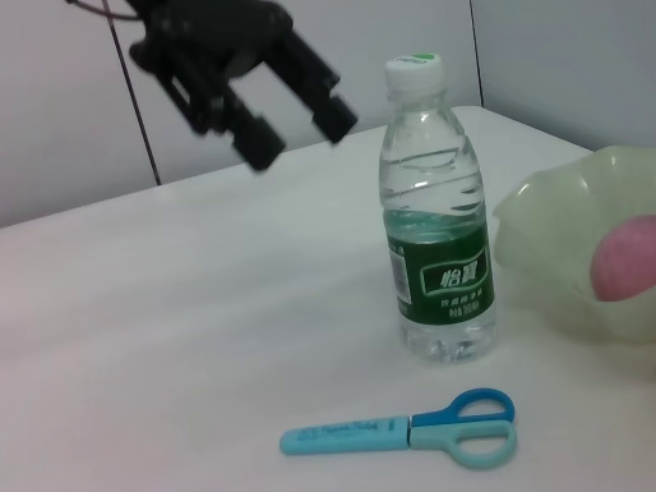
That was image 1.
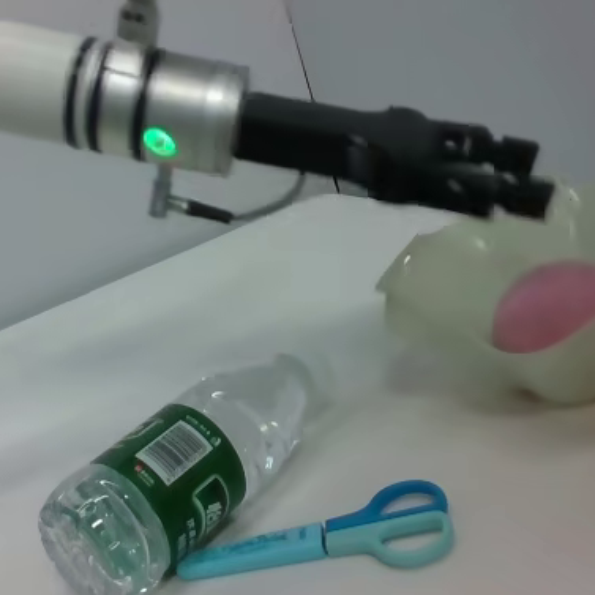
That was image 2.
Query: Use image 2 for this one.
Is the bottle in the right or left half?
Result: left
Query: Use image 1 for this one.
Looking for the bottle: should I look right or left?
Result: right
